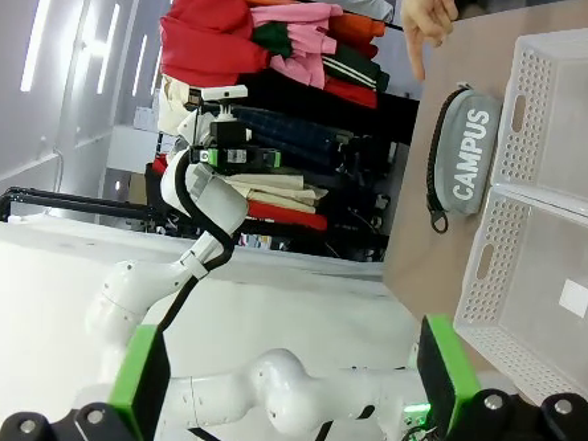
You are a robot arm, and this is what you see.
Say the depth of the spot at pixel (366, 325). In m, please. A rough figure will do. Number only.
2.1
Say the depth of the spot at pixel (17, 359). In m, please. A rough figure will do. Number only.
1.9
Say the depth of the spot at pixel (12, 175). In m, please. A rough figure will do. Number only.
2.9
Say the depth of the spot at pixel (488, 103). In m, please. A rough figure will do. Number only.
0.7
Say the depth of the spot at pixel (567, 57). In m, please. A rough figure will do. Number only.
0.6
